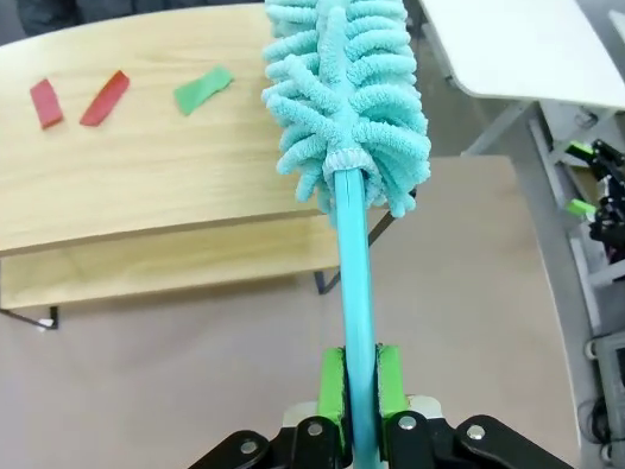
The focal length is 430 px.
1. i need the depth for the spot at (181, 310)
About 57.7 centimetres
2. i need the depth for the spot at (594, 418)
About 159.2 centimetres
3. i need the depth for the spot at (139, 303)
About 57.0 centimetres
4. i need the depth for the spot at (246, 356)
About 57.1 centimetres
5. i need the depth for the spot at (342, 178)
About 13.7 centimetres
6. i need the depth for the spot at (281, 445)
About 10.3 centimetres
